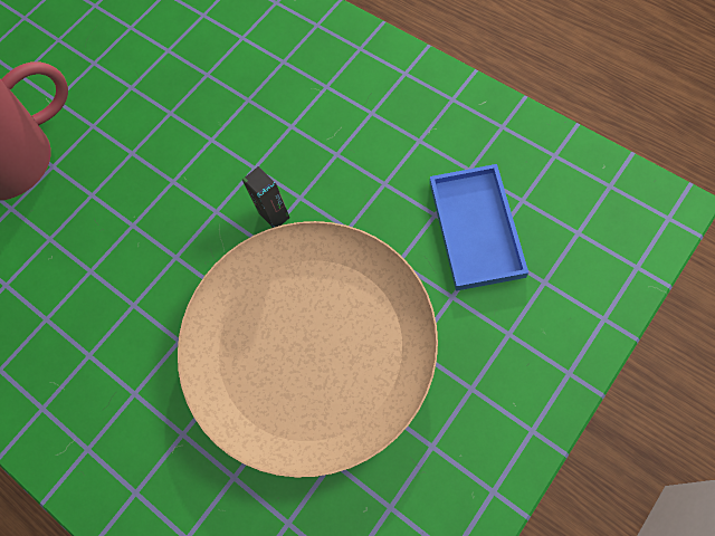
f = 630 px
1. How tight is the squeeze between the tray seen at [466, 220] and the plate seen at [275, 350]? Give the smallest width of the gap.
0.029 m
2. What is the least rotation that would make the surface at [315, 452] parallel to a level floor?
30°
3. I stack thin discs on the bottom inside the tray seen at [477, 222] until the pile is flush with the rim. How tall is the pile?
0.008 m
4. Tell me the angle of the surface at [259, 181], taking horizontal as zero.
0°
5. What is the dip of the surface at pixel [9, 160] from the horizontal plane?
87°
